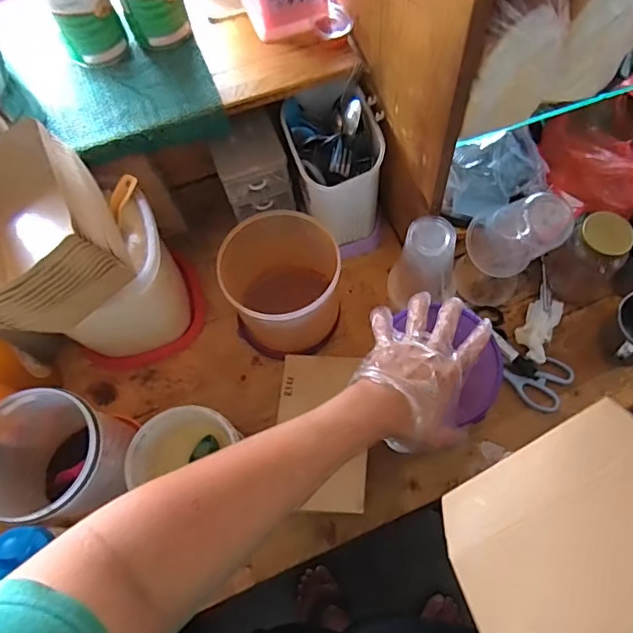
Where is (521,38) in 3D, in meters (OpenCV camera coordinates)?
(0.170, -0.230, 0.412)

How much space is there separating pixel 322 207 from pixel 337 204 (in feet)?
0.072

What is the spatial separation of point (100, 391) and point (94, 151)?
30.7cm

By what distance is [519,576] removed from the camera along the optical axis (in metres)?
0.371

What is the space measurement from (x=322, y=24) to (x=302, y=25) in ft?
0.081

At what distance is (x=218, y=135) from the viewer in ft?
2.113

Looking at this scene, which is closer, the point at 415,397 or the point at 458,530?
the point at 458,530

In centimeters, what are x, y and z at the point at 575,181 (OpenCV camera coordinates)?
(36.9, -19.2, 70.1)

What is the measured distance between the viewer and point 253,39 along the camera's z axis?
0.661 meters

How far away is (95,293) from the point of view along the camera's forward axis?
0.504 metres

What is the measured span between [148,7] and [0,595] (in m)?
0.589

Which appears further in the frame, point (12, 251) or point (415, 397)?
point (12, 251)

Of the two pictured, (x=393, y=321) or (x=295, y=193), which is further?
(x=295, y=193)

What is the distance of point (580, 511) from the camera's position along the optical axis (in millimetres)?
371

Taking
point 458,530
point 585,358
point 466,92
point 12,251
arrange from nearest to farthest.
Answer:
point 458,530
point 466,92
point 12,251
point 585,358

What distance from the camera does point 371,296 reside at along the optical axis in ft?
2.487

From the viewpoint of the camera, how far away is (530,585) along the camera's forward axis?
14.46 inches

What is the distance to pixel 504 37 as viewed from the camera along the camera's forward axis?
0.413 m

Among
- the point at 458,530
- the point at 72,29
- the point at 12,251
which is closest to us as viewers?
the point at 458,530

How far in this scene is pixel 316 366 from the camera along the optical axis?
663 millimetres

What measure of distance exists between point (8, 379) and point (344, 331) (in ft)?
1.338

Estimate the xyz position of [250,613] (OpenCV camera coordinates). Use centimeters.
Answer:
(-15.3, 71.8, 128.8)

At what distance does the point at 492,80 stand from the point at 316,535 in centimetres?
53.7
